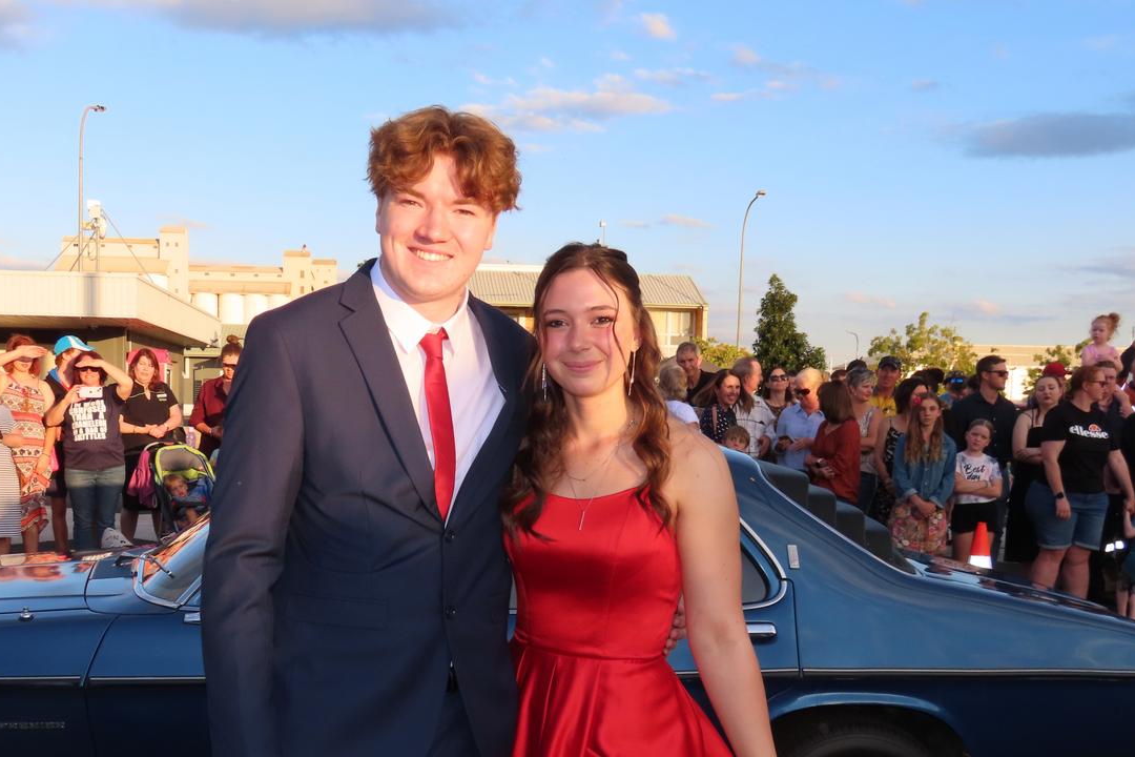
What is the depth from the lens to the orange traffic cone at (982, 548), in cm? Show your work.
Opposite edges: (984, 522), (977, 567)
Physical size parallel to the image plane ≈ 25.3 cm
Apparent size = √((984 − 977)² + (567 − 522)²) = 46 px
Focal length ≈ 1020 px
Distance = focal length × physical size ÷ apparent size = 1020 × 25.3 ÷ 46 = 561.0 cm
